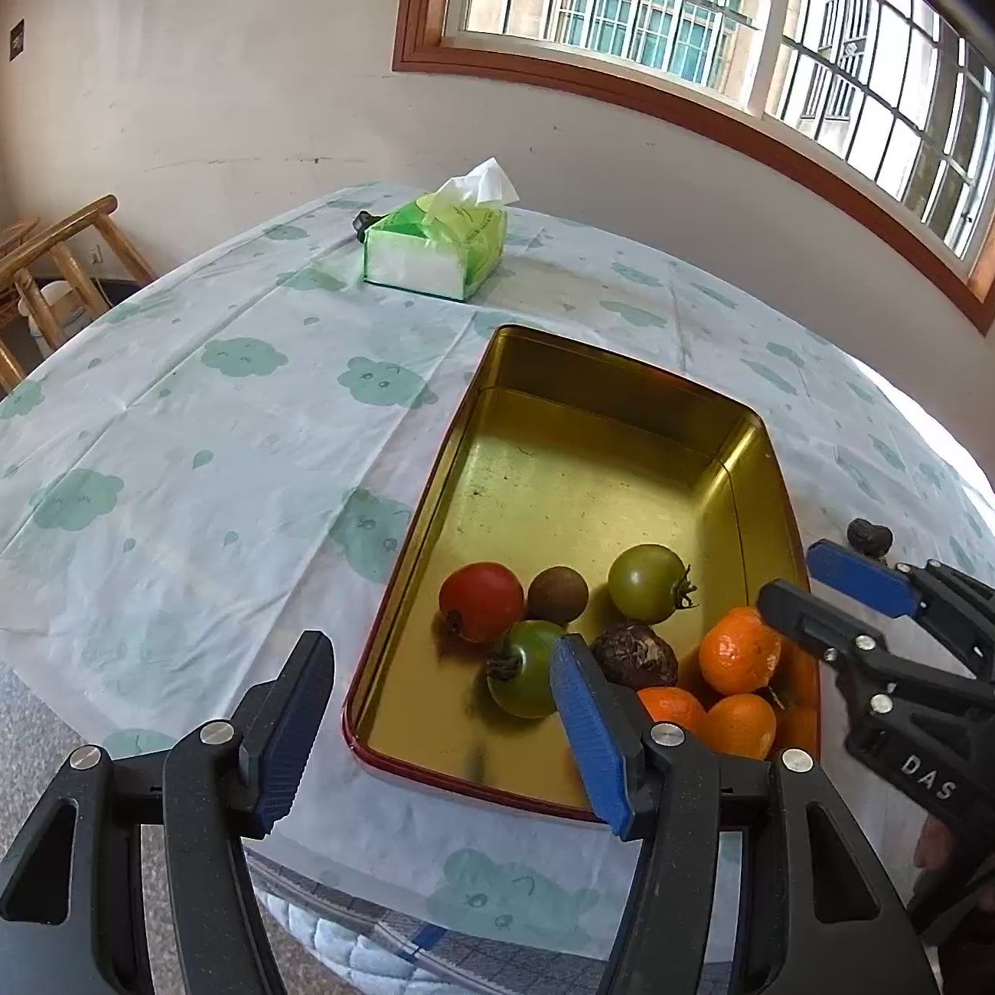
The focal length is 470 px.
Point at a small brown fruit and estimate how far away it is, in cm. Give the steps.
Position in the image: (559, 595)
Edge pixels: (528, 588), (587, 602)
Span in the image = sqrt((587 - 528)**2 + (602 - 588)**2) = 61 px
Physical span ~ 2.6 cm
Distance = focal length * physical span / span in the image = 470 * 2.6 / 61 = 20.0 cm
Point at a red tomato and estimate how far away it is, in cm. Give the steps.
Position in the image: (482, 601)
Edge pixels: (448, 627), (512, 574)
Span in the image = sqrt((512 - 448)**2 + (627 - 574)**2) = 83 px
Physical span ~ 3.2 cm
Distance = focal length * physical span / span in the image = 470 * 3.2 / 83 = 18.1 cm
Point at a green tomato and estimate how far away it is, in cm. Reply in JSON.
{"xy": [649, 584], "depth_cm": 18.0}
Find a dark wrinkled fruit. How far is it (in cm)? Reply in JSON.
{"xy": [635, 655], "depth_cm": 16.5}
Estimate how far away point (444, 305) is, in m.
0.353
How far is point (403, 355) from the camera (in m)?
0.304
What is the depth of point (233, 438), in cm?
24.4
